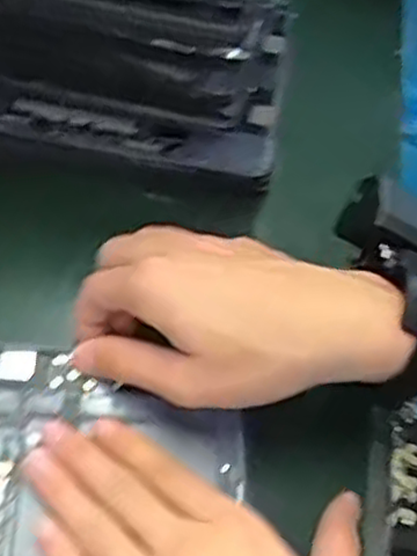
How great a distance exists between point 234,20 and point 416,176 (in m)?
0.45

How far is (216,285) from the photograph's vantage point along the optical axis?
338 mm

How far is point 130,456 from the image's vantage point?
35.2 centimetres

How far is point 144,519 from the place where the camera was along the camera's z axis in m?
0.33

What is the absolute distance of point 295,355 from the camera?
323mm

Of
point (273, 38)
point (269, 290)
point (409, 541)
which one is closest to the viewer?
point (269, 290)

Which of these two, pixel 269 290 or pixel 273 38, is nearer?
pixel 269 290

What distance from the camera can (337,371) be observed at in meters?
0.33

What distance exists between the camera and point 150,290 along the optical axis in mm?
342

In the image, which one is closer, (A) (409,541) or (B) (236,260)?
(B) (236,260)

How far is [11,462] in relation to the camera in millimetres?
352

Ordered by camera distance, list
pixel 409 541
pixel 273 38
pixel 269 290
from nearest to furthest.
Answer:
pixel 269 290 < pixel 273 38 < pixel 409 541

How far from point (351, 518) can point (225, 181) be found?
203 millimetres

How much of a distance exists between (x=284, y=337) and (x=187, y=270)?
5.4 centimetres

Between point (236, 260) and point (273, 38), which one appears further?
point (273, 38)

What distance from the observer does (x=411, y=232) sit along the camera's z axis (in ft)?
1.20

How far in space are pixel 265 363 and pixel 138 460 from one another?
0.254ft

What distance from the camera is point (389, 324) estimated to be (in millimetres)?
326

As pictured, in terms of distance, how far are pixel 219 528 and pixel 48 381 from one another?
12.2cm

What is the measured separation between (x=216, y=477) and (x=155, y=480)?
1.32 inches

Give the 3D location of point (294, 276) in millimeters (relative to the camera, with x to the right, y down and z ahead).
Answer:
(37, -1, 341)

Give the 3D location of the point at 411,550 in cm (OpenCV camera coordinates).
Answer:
(22.3, 30.2, 87.4)

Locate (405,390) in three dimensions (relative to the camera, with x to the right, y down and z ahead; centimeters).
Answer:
(8.9, 5.2, 36.1)
